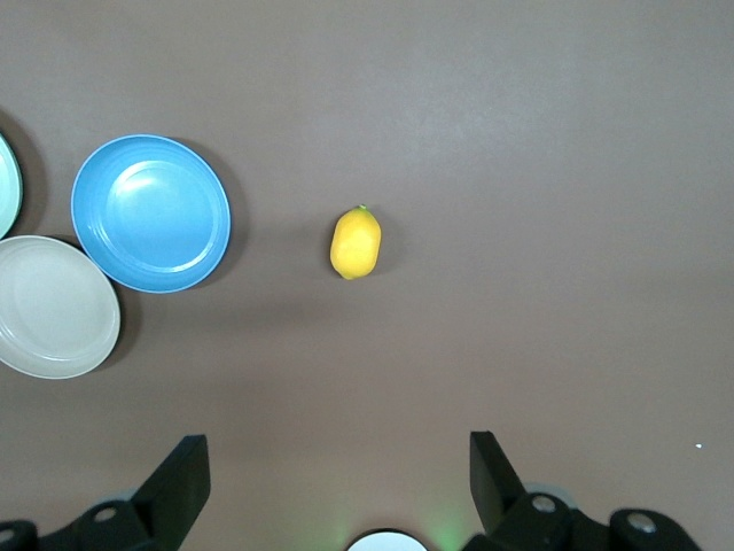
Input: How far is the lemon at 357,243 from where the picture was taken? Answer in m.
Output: 0.51
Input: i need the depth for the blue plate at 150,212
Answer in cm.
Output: 56
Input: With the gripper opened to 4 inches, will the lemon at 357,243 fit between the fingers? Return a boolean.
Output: True
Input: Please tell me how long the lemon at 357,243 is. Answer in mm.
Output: 91
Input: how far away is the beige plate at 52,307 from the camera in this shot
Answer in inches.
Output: 23
